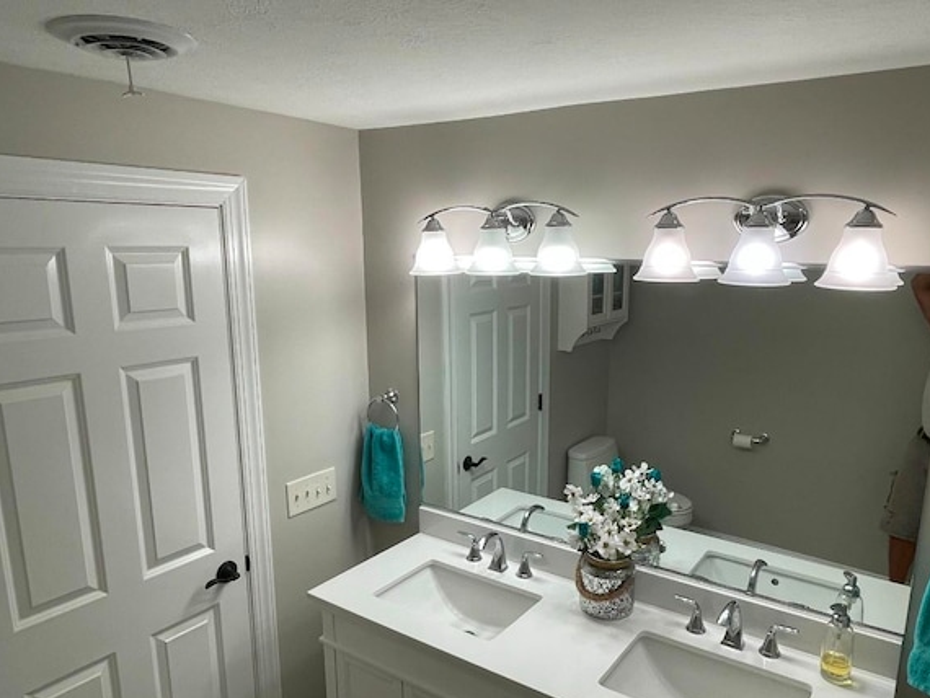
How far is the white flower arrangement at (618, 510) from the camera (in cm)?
181.5
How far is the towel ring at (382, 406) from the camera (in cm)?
237.3
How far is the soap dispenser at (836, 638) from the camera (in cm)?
158.2
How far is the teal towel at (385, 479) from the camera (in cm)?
234.2
